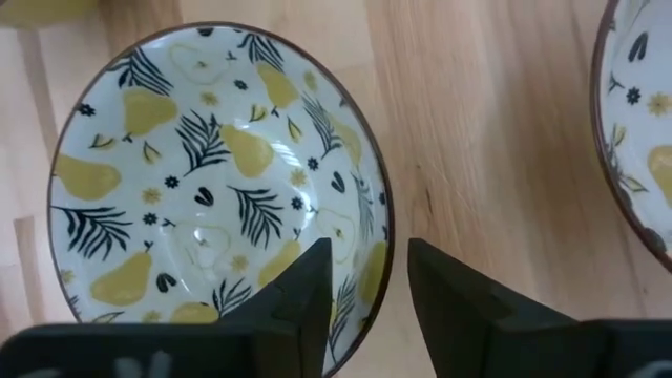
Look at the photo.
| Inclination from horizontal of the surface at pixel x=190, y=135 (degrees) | 48 degrees |
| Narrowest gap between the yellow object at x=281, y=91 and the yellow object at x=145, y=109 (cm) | 3.5 cm |
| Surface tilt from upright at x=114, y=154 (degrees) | 28 degrees |
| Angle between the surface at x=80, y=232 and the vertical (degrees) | 31 degrees |
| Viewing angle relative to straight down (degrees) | 14 degrees |
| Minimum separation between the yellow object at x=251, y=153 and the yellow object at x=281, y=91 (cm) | 1.7 cm |
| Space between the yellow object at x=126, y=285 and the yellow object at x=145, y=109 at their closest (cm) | 4.4 cm |
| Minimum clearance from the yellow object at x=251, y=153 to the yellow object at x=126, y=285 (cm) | 4.8 cm |
